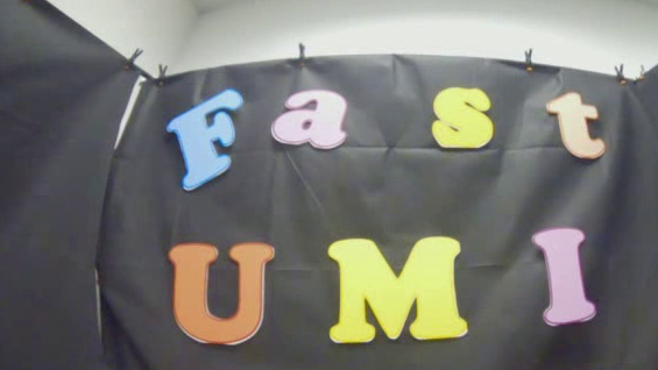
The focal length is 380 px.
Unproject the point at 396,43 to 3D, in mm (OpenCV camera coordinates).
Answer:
(241, -715, 1518)

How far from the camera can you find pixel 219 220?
1.057 meters

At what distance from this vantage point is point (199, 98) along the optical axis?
1.273m

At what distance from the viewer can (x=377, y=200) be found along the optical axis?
103.1cm

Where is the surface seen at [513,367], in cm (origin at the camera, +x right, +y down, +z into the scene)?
(43.7, 52.1, 74.5)

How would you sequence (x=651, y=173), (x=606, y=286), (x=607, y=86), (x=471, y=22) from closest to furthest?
(x=606, y=286), (x=651, y=173), (x=607, y=86), (x=471, y=22)

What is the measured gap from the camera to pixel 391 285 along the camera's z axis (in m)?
0.919

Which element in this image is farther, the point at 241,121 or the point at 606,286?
the point at 241,121

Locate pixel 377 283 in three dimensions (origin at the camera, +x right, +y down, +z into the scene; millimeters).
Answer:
(120, 288, 927)

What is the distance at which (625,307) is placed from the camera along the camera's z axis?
734 mm

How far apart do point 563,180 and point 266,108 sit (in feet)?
3.179

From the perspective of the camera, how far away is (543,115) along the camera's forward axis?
1.065 metres

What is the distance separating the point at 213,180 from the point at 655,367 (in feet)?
4.789

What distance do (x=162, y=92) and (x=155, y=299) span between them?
2.809 ft

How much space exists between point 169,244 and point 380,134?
0.732 m

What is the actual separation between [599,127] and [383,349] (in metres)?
1.056

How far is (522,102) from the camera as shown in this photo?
3.638 ft

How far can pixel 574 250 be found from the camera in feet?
2.760

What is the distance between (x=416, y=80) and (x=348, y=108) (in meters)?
0.250

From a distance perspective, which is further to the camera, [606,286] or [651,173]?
[651,173]

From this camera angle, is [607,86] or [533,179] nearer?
[533,179]

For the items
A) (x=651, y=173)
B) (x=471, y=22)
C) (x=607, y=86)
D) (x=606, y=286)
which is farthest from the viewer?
(x=471, y=22)

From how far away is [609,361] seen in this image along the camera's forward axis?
0.681 m
